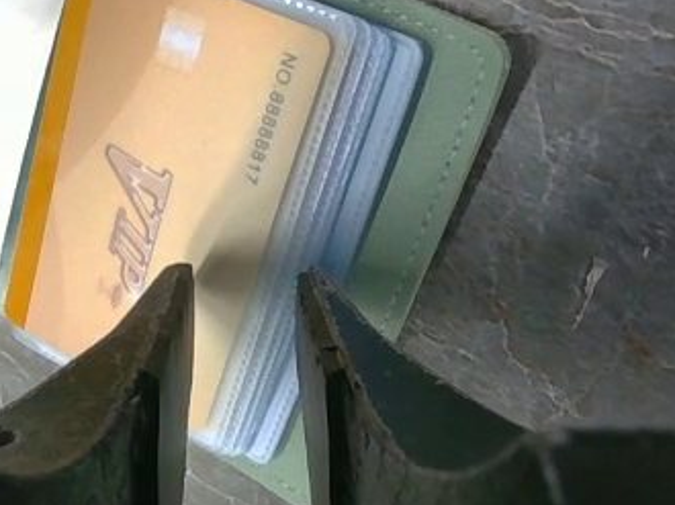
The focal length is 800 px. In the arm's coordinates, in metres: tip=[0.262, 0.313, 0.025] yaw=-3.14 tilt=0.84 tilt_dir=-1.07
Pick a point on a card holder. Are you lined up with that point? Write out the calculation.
Card holder: at (465, 74)
Going straight down, the gripper lands at: (245, 284)
Gap right in the picture ≈ 0.037 m
Gap up in the picture ≈ 0.039 m
Picture right, in the arm's axes = (cos(yaw), sin(yaw)) = (cos(-3.14), sin(-3.14)) = (-1.000, -0.002)
Picture up, in the arm's axes = (-sin(yaw), cos(yaw)) = (0.002, -1.000)
Move = gap right * picture right + gap up * picture up = 0.037 * (-1.000, -0.002) + 0.039 * (0.002, -1.000) = (-0.037, -0.039) m
Goal = tip + move = (0.262, 0.313) + (-0.037, -0.039) = (0.225, 0.274) m
Length of the move = sqrt((-0.037)^2 + (-0.039)^2) = 0.054 m
Lined up (within 0.02 m)? 0.054 >= 0.02, so no
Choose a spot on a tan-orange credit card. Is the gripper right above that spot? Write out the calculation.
Tan-orange credit card: at (183, 84)
Going straight down, the gripper lands at: (245, 284)
Gap right in the picture ≈ -0.011 m
Gap up in the picture ≈ 0.037 m
Picture right, in the arm's axes = (cos(yaw), sin(yaw)) = (cos(-3.14), sin(-3.14)) = (-1.000, -0.002)
Picture up, in the arm's axes = (-sin(yaw), cos(yaw)) = (0.002, -1.000)
Move = gap right * picture right + gap up * picture up = -0.011 * (-1.000, -0.002) + 0.037 * (0.002, -1.000) = (0.011, -0.037) m
Goal = tip + move = (0.262, 0.313) + (0.011, -0.037) = (0.273, 0.276) m
Length of the move = sqrt(0.011^2 + (-0.037)^2) = 0.039 m
Lined up (within 0.02 m)? 0.039 >= 0.02, so no
